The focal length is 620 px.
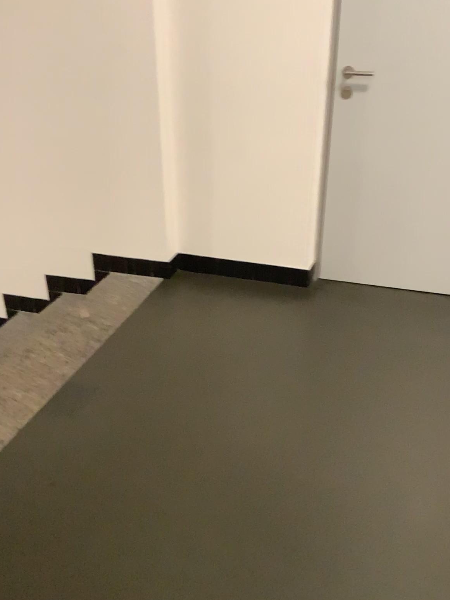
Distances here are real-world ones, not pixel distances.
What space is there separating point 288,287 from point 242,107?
35.5 inches

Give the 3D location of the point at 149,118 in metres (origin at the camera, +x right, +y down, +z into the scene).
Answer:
(-0.35, -0.84, 2.88)

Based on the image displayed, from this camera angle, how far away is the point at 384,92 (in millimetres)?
2726

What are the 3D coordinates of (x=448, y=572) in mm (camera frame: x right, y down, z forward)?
(588, 718, 1622)

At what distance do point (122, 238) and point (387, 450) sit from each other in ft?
5.86

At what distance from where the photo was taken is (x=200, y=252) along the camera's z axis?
326 cm

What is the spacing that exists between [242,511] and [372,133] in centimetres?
182

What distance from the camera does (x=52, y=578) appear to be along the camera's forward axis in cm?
161

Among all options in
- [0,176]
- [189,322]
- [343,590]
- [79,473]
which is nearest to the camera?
[343,590]

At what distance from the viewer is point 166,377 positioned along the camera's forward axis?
95.6 inches

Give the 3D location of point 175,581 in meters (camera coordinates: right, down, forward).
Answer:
(-0.13, 0.72, 1.60)

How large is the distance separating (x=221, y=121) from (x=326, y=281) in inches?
37.6

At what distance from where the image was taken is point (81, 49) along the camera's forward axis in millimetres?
2819

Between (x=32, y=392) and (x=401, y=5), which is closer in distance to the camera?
(x=32, y=392)

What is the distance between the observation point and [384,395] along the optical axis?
2.32 metres

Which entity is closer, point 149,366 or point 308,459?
point 308,459

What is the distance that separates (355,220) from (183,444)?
1.51 meters

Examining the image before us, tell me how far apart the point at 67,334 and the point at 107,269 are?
0.70 m

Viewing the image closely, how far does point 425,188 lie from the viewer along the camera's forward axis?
9.37 ft

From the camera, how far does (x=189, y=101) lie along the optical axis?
2.92 meters

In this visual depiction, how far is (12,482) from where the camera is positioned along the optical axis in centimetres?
192

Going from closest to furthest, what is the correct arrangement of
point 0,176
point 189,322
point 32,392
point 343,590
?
point 343,590
point 32,392
point 189,322
point 0,176

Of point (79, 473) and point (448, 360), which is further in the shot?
point (448, 360)
